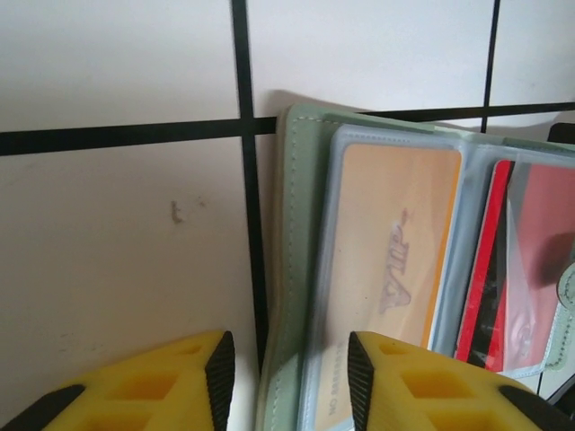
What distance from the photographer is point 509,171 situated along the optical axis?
12.9 centimetres

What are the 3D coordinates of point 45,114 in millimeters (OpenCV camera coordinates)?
(-42, -18, 62)

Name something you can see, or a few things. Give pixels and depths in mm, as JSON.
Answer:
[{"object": "orange card", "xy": [395, 260], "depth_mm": 112}]

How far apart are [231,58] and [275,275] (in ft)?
0.179

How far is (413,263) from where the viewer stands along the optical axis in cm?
11.7

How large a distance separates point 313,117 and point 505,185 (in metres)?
0.085

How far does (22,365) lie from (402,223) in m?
0.100

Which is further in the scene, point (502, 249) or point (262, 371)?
point (502, 249)

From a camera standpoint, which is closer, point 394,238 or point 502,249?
point 394,238

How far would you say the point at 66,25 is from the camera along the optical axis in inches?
2.40

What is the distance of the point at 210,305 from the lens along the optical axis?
0.289ft

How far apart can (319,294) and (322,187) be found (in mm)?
30

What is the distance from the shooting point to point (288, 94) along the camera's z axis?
0.087 meters

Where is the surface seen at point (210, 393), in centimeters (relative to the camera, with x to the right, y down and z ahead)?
(-1.5, 3.6, 7.1)

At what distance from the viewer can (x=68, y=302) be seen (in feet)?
0.232

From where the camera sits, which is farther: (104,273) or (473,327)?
(473,327)

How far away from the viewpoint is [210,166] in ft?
0.264

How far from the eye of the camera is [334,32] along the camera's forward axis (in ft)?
0.296
